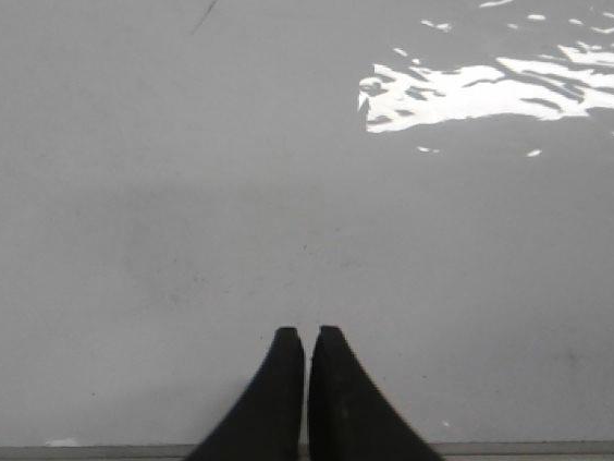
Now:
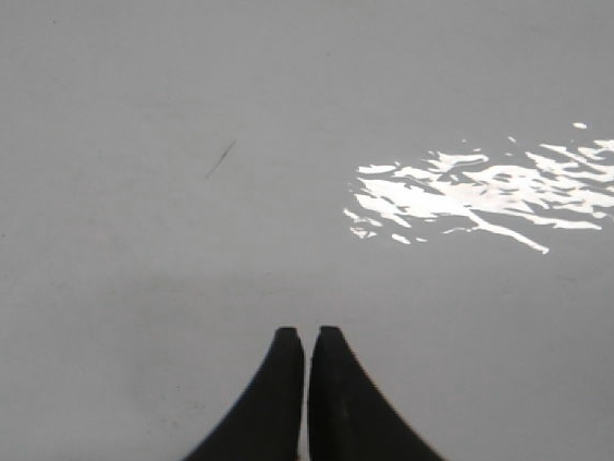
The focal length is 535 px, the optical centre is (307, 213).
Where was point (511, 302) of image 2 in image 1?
[540, 159]
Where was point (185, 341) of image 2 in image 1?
[180, 214]
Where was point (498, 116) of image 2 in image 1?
out of view
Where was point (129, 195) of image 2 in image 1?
[106, 57]
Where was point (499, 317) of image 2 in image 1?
[526, 176]
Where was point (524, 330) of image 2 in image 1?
[554, 189]
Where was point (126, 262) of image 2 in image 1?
[110, 131]
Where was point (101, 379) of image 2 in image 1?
[93, 256]
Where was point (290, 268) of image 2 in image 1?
[291, 133]
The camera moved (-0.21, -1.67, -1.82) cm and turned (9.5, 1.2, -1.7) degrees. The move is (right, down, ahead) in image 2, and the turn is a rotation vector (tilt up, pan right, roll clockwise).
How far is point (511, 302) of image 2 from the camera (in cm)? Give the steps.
Match in image 1: (540, 159)
Lens distortion: small
Corrected for the turn = (540, 159) rotated by (-9.5, -1.2, 1.7) degrees = (527, 255)
Parallax in y = 255 - 302 = -47 px
Pixels from centre = 255 - 213 = 42 px
Depth = (focal length * move down - pixels from centre * move ahead) / parallax = (535 * (-1.67) - 42 * (-1.82)) / (-47) = (-893.45 - (-76.44)) / (-47) = -817.01 / (-47) = 17.4 cm
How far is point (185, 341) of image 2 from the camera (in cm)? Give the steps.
Match in image 1: (180, 214)
Lens distortion: small
Corrected for the turn = (180, 214) rotated by (-9.5, -1.2, 1.7) degrees = (165, 300)
Parallax in y = 300 - 341 = -41 px
Pixels from centre = 300 - 213 = 87 px
Depth = (focal length * move down - pixels from centre * move ahead) / parallax = (535 * (-1.67) - 87 * (-1.82)) / (-41) = (-893.45 - (-158.34)) / (-41) = -735.11 / (-41) = 17.9 cm
